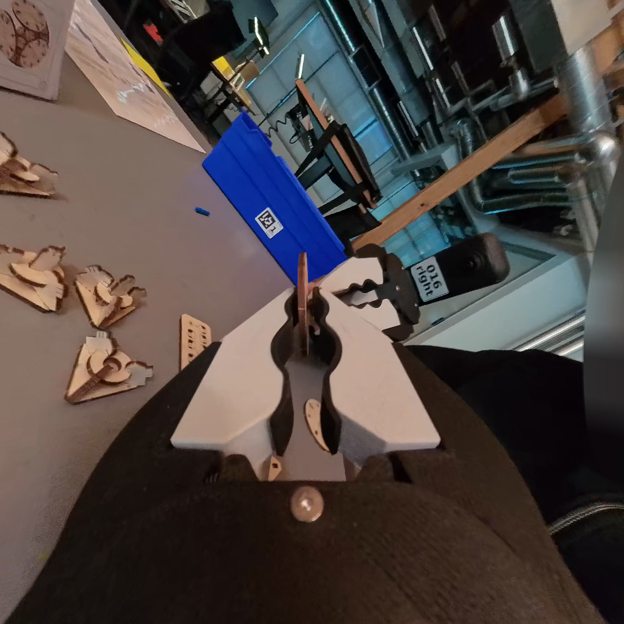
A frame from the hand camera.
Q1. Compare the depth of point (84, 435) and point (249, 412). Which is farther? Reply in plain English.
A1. Point (84, 435), it's more distant.

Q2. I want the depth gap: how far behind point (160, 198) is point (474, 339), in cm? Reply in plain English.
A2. 275.7 centimetres more distance.

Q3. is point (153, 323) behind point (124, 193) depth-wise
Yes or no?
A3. no

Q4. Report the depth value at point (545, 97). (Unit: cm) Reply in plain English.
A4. Its depth is about 251.5 centimetres.

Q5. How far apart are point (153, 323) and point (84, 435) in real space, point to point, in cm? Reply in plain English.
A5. About 7.5 centimetres, straight-line.

